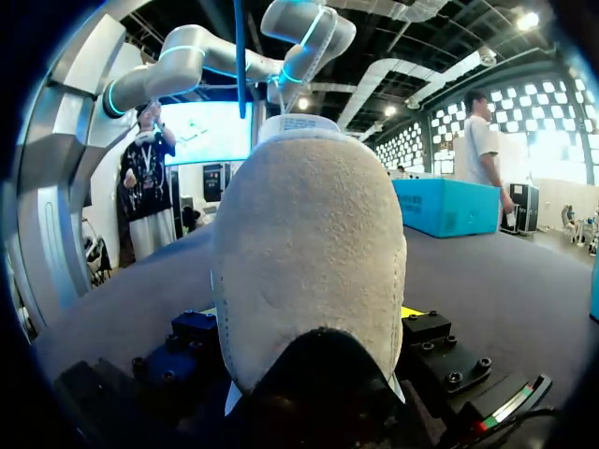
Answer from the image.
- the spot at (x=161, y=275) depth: 8.7 inches
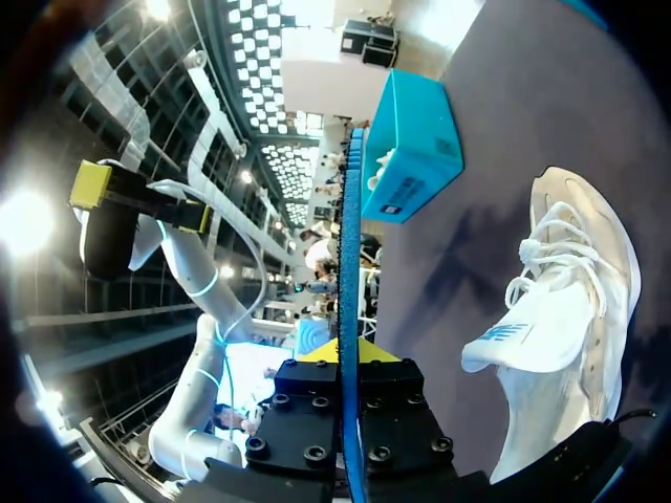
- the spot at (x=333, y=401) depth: 2.8 inches
